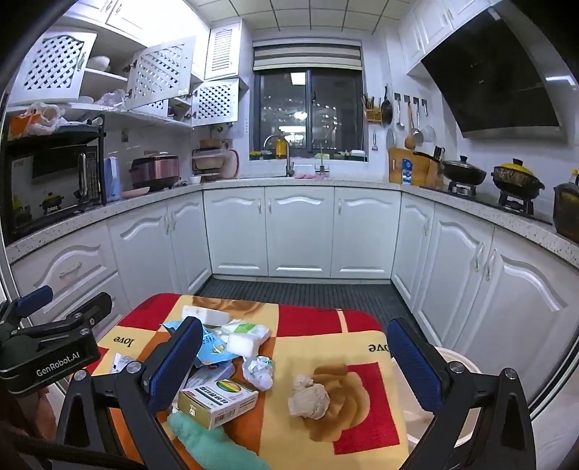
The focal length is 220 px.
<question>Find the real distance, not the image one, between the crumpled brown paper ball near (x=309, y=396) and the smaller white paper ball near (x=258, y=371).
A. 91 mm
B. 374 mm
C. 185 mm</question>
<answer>A.</answer>
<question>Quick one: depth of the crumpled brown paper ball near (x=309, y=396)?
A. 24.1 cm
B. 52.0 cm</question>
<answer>A.</answer>
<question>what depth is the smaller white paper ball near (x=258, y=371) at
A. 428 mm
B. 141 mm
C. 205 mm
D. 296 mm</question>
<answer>D.</answer>
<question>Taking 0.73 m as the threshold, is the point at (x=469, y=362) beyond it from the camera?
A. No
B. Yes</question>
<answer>A.</answer>
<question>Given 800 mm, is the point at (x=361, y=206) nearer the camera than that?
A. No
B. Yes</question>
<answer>A.</answer>
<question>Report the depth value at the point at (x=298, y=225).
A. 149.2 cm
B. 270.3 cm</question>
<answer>A.</answer>
